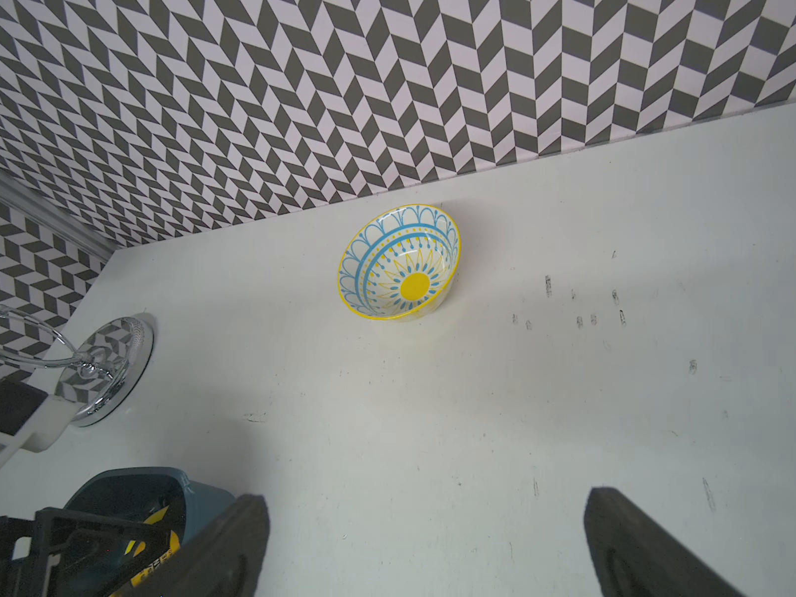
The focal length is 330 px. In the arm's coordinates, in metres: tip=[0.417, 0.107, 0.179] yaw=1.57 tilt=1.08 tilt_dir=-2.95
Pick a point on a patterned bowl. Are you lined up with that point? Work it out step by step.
Patterned bowl: pixel (401, 255)
Going straight down, the gripper lands at: (486, 527)
Gap right in the picture ≈ -0.056 m
Gap up in the picture ≈ 0.230 m
Picture right, in the arm's axes = (cos(yaw), sin(yaw)) = (cos(1.57), sin(1.57)) = (0.001, 1.000)
Picture up, in the arm's axes = (-sin(yaw), cos(yaw)) = (-1.000, 0.001)
Move = gap right × picture right + gap up × picture up = -0.056 × (0.001, 1.000) + 0.230 × (-1.000, 0.001) = (-0.230, -0.056) m
Target = tip + move = (0.417, 0.107) + (-0.230, -0.056) = (0.187, 0.051) m
Length of the move = √((-0.230)² + (-0.056)²) = 0.237 m
Lined up (within 0.02 m)? 0.237 ≥ 0.02, so no
